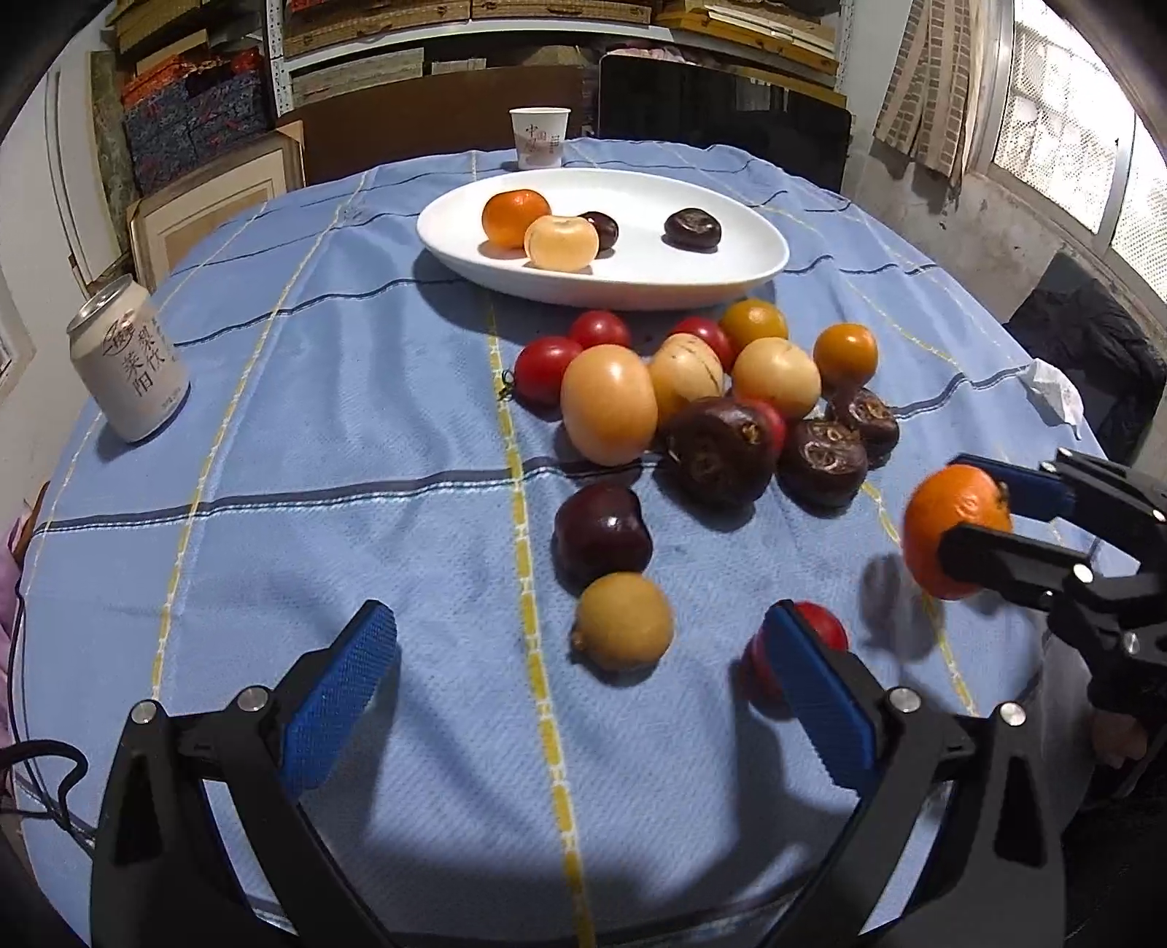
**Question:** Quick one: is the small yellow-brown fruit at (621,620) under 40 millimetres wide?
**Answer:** yes

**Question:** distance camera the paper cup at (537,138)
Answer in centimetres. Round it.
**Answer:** approximately 41 centimetres

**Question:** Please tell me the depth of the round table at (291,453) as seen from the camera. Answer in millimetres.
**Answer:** approximately 174 millimetres

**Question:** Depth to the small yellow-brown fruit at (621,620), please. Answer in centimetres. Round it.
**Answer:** approximately 12 centimetres

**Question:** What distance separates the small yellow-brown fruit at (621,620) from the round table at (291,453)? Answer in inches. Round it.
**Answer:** approximately 6 inches

